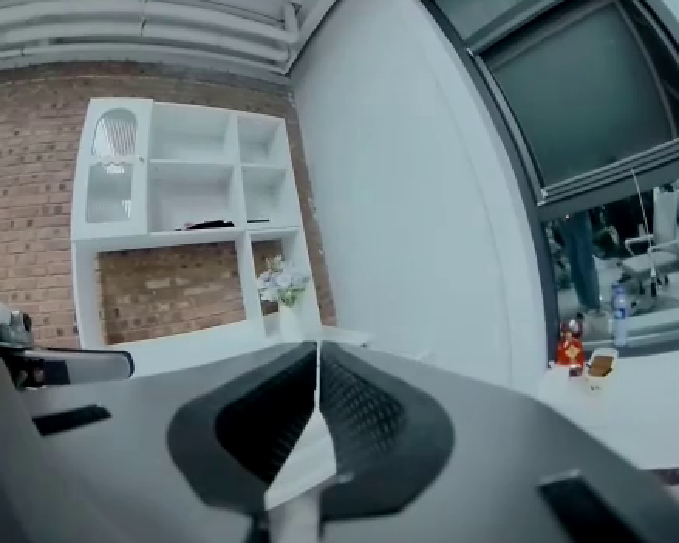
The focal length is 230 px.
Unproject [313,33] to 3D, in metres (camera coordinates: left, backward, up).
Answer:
(0.157, -1.213, 1.799)

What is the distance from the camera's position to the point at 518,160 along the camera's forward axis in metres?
0.777

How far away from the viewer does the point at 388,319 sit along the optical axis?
1.219 metres

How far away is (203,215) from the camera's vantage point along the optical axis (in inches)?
41.61

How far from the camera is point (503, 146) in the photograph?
0.755 meters

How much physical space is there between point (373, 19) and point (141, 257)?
5.876 feet

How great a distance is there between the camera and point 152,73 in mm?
879

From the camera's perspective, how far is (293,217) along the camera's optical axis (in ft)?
3.812

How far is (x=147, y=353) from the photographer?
2.736ft

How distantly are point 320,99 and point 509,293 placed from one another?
1535 mm

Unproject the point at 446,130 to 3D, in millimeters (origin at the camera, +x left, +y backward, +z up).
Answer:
(-442, -791, 540)

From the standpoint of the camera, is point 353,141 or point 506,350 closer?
point 506,350

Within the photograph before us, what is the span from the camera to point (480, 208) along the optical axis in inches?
30.60

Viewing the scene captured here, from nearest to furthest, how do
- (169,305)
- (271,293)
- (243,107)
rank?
1. (271,293)
2. (169,305)
3. (243,107)

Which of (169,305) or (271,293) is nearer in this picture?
(271,293)

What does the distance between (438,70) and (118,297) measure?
175.6cm

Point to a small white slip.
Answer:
[299,467]

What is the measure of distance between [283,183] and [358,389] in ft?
4.121
